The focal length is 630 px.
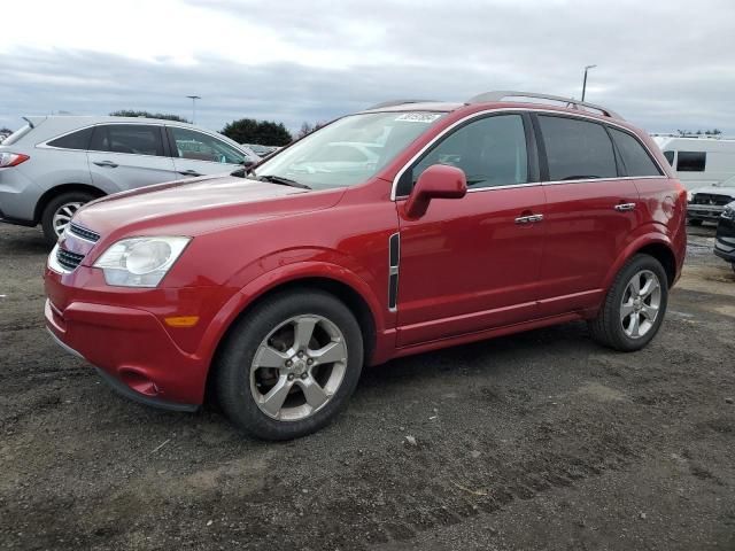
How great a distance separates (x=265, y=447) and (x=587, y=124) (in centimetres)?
321

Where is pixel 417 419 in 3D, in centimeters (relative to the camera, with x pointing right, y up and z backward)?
(28, -81, -355)

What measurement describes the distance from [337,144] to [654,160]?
8.48 ft

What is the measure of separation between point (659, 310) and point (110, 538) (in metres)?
4.24

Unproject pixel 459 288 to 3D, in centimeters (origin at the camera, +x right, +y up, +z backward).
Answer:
(54, -8, -373)

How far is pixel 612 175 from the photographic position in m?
4.61

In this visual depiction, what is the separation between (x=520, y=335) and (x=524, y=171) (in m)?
1.63

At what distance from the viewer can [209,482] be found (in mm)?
2834

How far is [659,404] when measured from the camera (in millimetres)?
3953

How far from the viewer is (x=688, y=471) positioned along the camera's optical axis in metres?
3.15

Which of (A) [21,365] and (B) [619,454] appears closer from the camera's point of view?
(B) [619,454]

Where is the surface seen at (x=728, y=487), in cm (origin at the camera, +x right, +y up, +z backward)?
(172, -101, -303)

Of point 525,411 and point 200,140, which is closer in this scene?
point 525,411

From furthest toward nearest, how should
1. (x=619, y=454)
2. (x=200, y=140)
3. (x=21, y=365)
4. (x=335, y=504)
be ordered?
(x=200, y=140)
(x=21, y=365)
(x=619, y=454)
(x=335, y=504)

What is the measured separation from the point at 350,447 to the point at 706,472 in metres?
1.78

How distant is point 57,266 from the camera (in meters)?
3.23

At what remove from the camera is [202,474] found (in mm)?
2900

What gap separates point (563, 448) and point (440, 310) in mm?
991

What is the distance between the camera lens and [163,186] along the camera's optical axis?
13.0ft

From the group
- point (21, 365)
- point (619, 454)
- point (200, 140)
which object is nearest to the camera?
point (619, 454)

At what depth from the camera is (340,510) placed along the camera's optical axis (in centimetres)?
267

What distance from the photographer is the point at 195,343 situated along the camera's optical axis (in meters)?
2.86

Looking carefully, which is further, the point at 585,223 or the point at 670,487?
the point at 585,223
